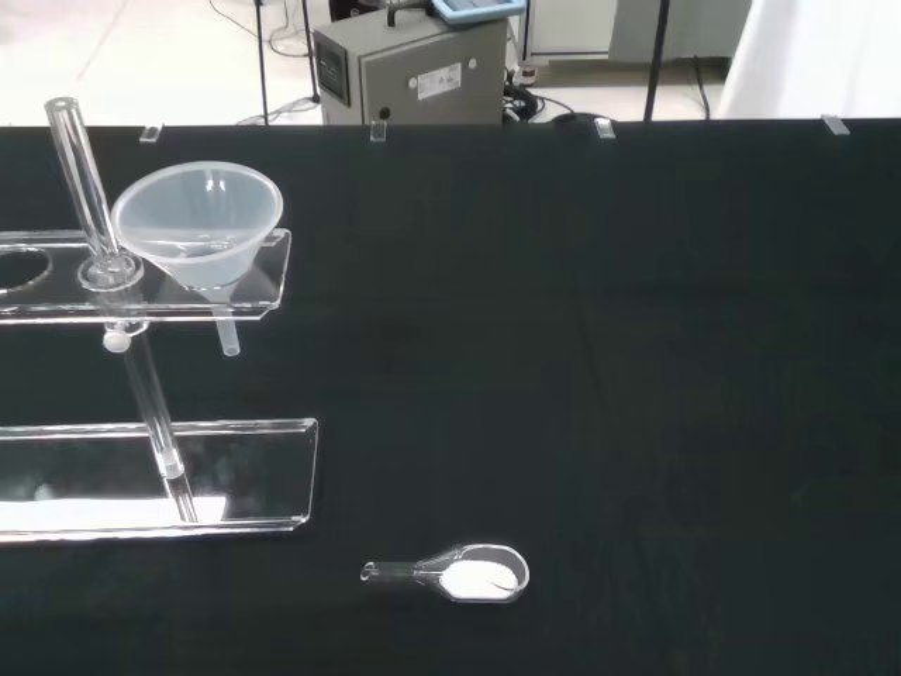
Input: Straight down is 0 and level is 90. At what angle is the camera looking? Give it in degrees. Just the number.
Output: 49
